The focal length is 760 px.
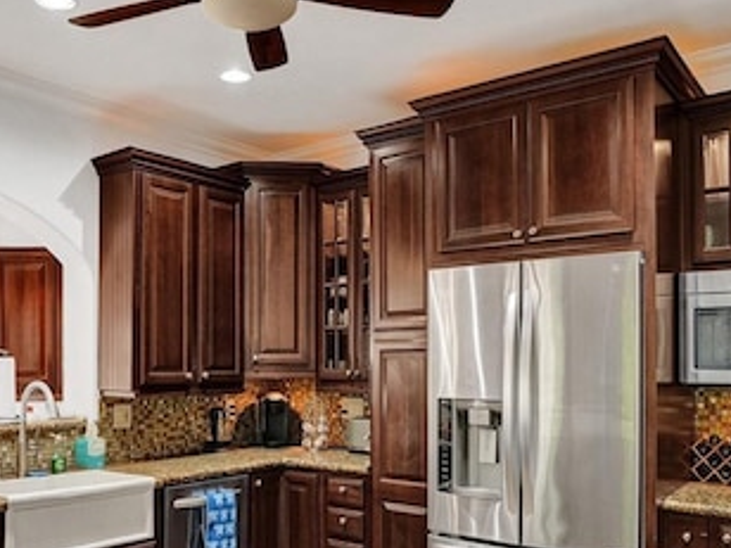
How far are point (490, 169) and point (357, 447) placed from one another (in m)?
1.83

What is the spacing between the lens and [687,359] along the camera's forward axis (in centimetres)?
328

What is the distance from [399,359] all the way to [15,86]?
2.24 metres

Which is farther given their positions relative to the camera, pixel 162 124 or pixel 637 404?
pixel 162 124

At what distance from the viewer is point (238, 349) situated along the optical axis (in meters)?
4.22

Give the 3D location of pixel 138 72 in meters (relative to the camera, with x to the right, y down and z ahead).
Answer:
(-1.06, -0.92, 3.53)

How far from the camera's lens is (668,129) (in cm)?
329

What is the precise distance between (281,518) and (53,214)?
6.56 feet

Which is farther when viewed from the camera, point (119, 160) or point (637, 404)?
point (119, 160)

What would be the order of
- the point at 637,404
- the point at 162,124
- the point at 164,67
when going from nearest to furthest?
the point at 637,404
the point at 164,67
the point at 162,124

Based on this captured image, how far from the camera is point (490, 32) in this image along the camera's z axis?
3317mm

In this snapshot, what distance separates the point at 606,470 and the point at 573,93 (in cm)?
144

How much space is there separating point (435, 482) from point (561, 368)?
73cm

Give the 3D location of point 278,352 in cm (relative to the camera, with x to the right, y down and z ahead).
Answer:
(-51, 46, 430)

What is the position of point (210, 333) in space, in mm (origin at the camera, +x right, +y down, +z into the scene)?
(-857, 330, 4047)

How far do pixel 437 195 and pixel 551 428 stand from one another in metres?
1.10

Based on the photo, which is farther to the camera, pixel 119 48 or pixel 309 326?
pixel 309 326

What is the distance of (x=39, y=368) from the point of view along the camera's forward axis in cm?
488

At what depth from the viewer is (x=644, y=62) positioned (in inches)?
118

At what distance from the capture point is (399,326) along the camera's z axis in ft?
12.0

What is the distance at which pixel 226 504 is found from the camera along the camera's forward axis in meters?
3.64

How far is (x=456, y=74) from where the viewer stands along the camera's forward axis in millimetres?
3758

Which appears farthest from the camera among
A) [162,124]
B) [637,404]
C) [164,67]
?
[162,124]
